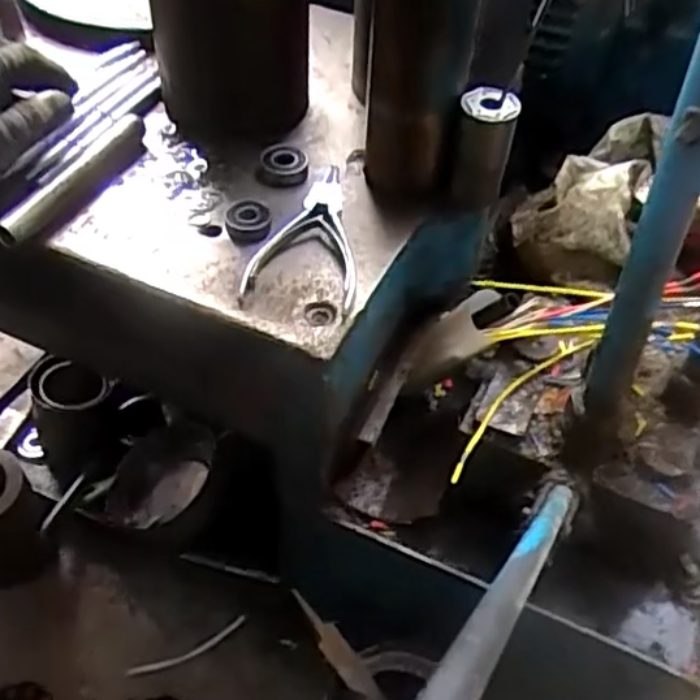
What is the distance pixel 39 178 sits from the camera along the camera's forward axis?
53.5 cm

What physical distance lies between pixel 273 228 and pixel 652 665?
1.273ft

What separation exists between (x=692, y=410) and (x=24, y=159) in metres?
0.488

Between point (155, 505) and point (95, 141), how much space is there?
42.5 centimetres

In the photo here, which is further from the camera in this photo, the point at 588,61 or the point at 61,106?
the point at 588,61

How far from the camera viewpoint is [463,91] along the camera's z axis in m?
0.508

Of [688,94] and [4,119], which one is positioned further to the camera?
[4,119]

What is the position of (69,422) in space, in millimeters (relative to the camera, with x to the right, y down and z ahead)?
(-321, 83, 909)

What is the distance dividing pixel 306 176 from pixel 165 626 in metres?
0.491

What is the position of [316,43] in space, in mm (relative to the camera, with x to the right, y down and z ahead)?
(-29, -264, 681)

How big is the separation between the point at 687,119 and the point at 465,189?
0.182m

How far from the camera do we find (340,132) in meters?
0.614

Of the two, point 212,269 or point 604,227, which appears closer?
point 212,269

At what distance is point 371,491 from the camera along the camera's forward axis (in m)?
0.612

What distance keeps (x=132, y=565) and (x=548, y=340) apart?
0.502 meters

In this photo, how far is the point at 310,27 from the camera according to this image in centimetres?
72.6

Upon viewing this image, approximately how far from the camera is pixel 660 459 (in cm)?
52.7

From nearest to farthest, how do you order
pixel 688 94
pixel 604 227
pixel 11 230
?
1. pixel 688 94
2. pixel 11 230
3. pixel 604 227

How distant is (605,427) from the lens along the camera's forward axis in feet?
1.659

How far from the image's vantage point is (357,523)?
23.41 inches

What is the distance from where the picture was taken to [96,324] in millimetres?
542

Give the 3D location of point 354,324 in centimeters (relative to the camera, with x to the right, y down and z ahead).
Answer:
(0.3, -1.6, 48.6)

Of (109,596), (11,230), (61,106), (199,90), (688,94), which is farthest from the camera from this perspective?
(109,596)
